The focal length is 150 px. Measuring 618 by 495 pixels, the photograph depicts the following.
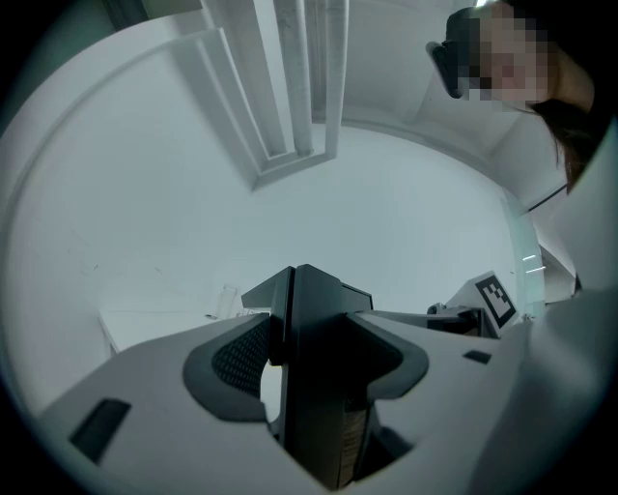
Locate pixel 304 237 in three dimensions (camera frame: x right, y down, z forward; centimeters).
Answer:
(-2.6, -4.6, 81.6)

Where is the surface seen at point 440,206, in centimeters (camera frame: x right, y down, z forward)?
(95.8, -28.5, 83.0)

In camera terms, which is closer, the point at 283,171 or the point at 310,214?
the point at 310,214

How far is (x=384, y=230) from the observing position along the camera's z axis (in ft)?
2.62

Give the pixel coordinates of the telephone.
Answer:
(318, 396)

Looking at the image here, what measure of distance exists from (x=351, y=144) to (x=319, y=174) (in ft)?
1.53

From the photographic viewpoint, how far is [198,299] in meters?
0.63

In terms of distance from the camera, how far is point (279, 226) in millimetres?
847

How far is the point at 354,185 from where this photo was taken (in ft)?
3.00

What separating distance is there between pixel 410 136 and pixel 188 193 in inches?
83.97

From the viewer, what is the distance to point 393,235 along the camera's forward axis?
2.575 ft

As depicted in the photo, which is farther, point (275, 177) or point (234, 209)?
point (275, 177)

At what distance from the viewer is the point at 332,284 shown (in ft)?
0.37

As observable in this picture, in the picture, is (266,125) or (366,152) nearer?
(266,125)

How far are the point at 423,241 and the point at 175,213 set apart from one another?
4.169 ft

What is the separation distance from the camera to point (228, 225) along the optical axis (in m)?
0.80

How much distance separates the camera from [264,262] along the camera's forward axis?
2.570ft

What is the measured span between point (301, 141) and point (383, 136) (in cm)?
82.5
